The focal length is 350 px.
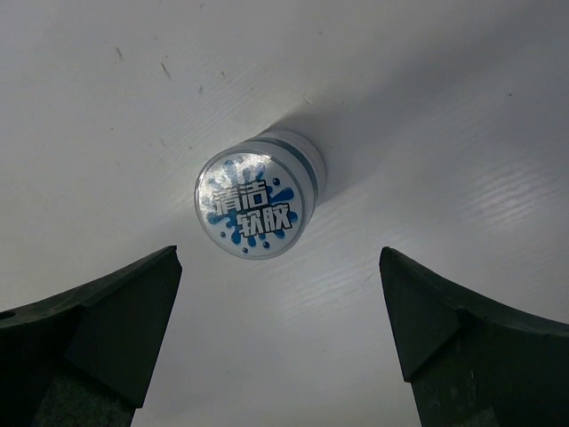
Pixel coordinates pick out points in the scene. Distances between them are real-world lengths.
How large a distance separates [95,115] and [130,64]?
0.169ft

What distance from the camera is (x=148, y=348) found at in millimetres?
118

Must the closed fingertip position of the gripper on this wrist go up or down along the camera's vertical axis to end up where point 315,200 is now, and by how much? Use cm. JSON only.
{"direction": "up", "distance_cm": 2.5}

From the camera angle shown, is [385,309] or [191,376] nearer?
[385,309]

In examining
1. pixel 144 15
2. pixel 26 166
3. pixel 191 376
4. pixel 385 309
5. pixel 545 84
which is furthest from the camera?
pixel 191 376

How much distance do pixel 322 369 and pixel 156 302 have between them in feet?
0.713

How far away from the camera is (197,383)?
341mm

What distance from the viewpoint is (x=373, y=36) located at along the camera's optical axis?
0.677 feet

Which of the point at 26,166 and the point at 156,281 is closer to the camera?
the point at 156,281

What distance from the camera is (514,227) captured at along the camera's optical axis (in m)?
0.225

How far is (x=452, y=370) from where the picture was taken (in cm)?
8.2

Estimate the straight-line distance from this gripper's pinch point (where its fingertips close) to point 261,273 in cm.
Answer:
13.7

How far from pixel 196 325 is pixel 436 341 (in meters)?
0.267

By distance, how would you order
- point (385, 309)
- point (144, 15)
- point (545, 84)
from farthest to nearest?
point (385, 309), point (144, 15), point (545, 84)

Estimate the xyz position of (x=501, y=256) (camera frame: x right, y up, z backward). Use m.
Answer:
(0.141, -0.031, -0.233)

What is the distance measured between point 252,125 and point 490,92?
0.149 m

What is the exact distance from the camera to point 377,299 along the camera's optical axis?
0.870 ft

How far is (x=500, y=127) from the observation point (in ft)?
0.681

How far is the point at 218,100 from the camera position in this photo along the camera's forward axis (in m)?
0.241

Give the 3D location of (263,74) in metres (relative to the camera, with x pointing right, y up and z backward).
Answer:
(-0.019, 0.090, -0.228)

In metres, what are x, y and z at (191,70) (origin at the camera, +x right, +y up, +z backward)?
(-0.069, 0.096, -0.238)

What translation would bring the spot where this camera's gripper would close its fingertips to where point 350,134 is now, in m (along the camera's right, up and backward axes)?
(0.044, 0.069, -0.080)

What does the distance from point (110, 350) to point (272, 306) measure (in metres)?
0.203

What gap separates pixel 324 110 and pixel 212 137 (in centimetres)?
8.3

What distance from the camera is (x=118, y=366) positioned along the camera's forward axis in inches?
3.84

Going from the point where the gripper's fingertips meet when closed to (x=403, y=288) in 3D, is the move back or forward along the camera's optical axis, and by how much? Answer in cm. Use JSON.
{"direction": "back", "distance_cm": 3.2}
